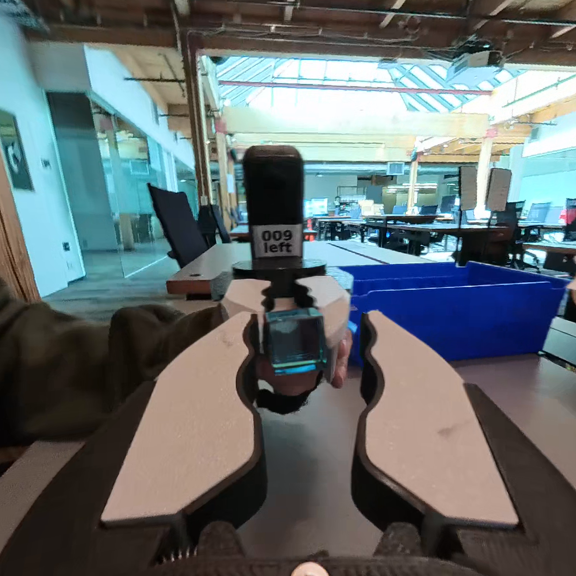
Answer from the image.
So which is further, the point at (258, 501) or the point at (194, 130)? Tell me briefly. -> The farther one is the point at (194, 130).
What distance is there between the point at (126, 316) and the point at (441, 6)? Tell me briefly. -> I get 6165 mm.
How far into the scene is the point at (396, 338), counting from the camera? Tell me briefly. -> I'd estimate 107 mm.
